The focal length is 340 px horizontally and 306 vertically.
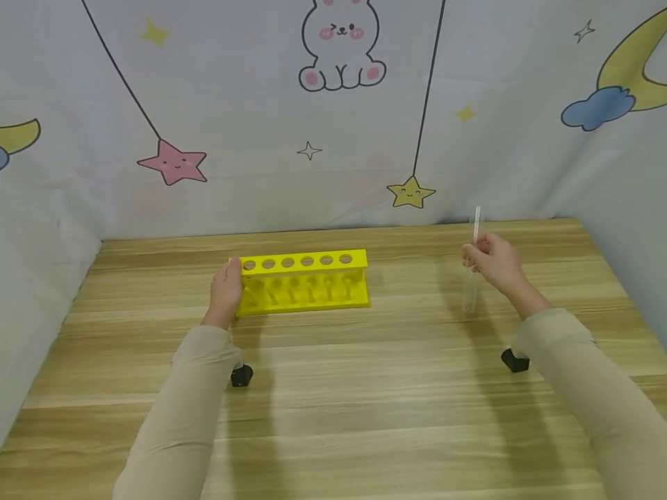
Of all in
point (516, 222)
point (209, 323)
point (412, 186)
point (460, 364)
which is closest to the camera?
point (209, 323)

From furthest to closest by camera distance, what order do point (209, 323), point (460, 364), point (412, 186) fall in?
point (412, 186) → point (460, 364) → point (209, 323)

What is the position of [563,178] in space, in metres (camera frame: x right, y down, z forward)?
(0.423, -0.146, 0.617)

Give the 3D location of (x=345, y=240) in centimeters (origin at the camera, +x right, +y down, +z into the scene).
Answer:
(2.4, -2.2, 69.5)

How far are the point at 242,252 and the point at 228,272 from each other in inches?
5.49

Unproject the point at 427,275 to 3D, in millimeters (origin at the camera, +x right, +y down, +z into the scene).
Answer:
(177, 53, 636)

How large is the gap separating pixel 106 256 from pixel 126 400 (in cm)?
31.9

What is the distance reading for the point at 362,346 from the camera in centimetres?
56.0

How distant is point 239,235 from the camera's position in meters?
0.71

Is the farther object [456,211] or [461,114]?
[456,211]

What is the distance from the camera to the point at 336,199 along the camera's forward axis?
657 millimetres

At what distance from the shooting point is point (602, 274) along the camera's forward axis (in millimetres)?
622

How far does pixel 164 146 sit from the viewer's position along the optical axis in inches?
20.58

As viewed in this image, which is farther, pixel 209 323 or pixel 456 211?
pixel 456 211

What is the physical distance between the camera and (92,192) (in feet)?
2.03

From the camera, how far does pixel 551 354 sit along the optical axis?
37.3 centimetres

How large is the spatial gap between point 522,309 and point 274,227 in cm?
47.6

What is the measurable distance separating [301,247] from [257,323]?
0.19 metres

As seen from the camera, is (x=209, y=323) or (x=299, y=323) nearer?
(x=209, y=323)

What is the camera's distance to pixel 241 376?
467 mm

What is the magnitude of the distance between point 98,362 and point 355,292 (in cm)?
44.6

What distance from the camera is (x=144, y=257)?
2.242 ft

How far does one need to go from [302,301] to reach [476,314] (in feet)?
1.00
